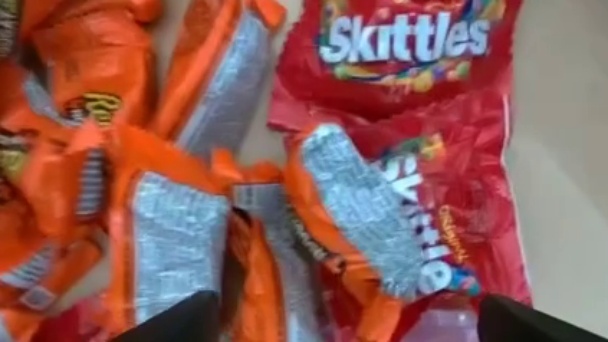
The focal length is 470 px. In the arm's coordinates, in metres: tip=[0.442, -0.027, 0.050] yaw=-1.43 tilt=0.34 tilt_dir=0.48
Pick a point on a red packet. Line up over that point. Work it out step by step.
Red packet: at (414, 38)
Spot straight below the gripper: (356, 289)
Offset right in the image ≈ 0.016 m
Offset up in the image ≈ 0.073 m
Image right, in the arm's axes = (cos(yaw), sin(yaw)) = (cos(-1.43), sin(-1.43)) = (0.140, -0.990)
Image up, in the arm's axes = (-sin(yaw), cos(yaw)) = (0.990, 0.140)
Move = offset right × image right + offset up × image up = 0.016 × (0.140, -0.990) + 0.073 × (0.990, 0.140) = (0.075, -0.006) m
New position = tip + move = (0.442, -0.027) + (0.075, -0.006) = (0.517, -0.033) m
Length of the move = √(0.075² + (-0.006)²) = 0.075 m
Lined up before the move (within 0.02 m)? 0.075 ≥ 0.02, so no
